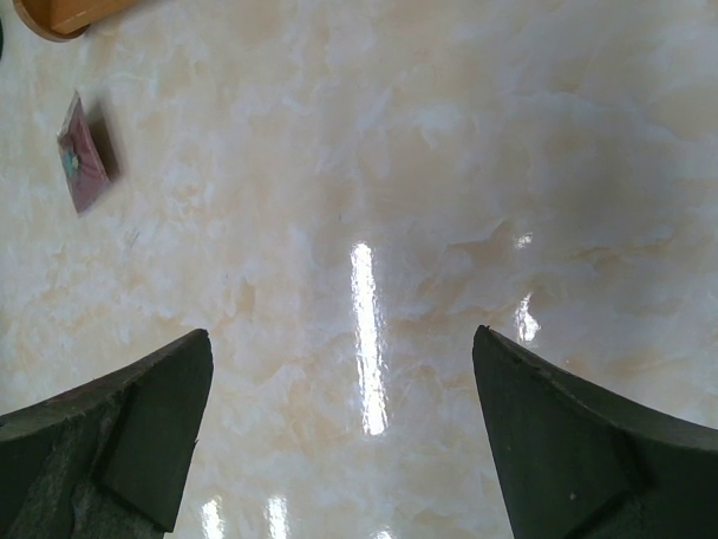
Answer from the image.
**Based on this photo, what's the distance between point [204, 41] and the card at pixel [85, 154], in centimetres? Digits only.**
12.4

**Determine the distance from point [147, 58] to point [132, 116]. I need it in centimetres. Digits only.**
3.8

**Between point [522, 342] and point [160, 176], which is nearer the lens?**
point [522, 342]

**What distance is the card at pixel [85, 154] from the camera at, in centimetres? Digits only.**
31.2

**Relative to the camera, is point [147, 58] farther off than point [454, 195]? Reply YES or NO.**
YES

